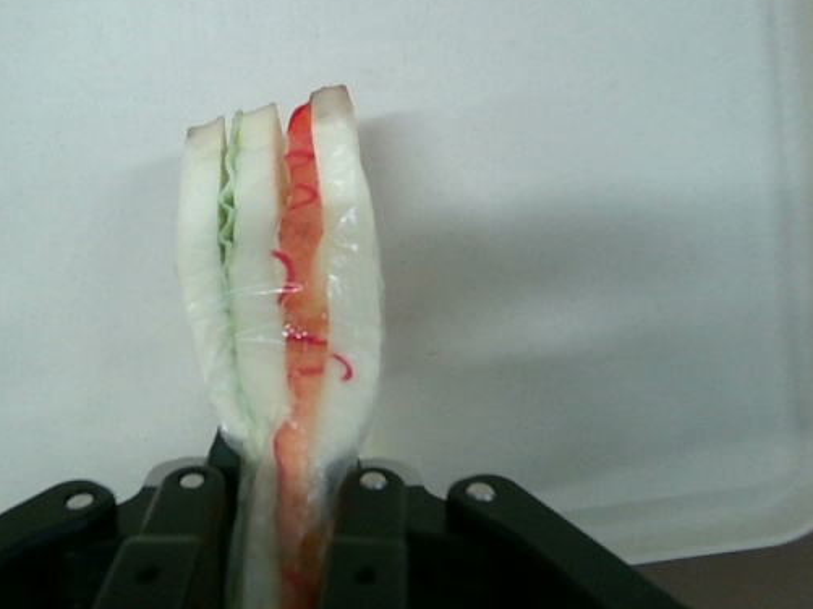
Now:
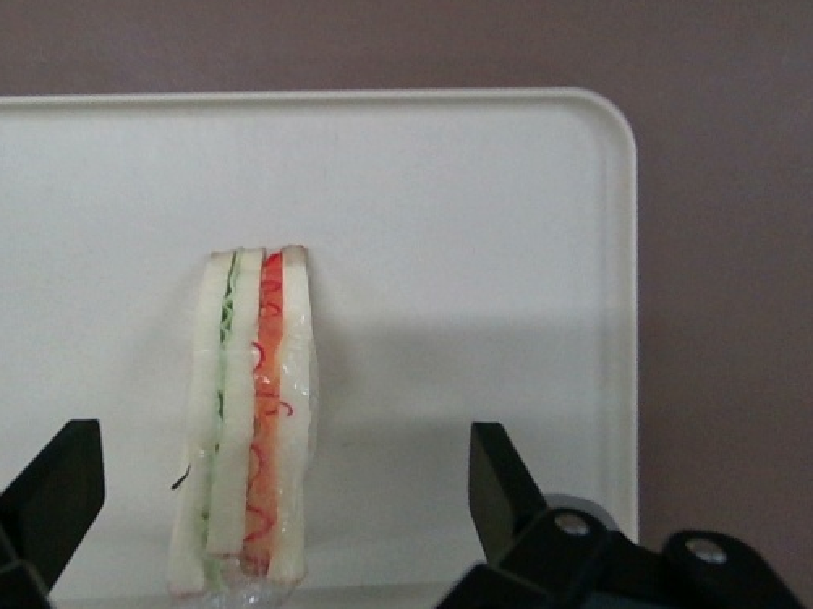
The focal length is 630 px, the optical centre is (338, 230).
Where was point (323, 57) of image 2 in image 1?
out of view
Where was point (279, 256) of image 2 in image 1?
[306, 109]
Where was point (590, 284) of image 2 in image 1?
[755, 86]
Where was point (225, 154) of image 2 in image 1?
out of view
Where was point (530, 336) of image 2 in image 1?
[671, 173]
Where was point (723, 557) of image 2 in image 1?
on the gripper
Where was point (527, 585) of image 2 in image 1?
on the gripper
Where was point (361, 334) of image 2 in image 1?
[434, 203]
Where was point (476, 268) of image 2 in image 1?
[584, 88]
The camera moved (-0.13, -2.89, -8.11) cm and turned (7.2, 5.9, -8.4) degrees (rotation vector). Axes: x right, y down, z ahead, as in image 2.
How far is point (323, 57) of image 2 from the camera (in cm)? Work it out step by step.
In image 1: out of view, so can't triangulate
Depth by eye ≈ 30.9 cm
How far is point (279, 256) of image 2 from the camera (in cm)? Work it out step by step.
In image 1: (306, 109)
Lens distortion: small
Without the rotation = (306, 109) rotated by (-7.2, -5.9, 8.4) degrees = (254, 181)
Shift in y = 181 - 256 = -75 px
Pixels from centre = 181 - 230 = -49 px
Depth = (focal length · move down - pixels from centre · move ahead) / shift = (630 · (-2.89) - (-49) · (-8.11)) / (-75) = (-1820.7 - 397.39) / (-75) = -2218.09 / (-75) = 29.6 cm
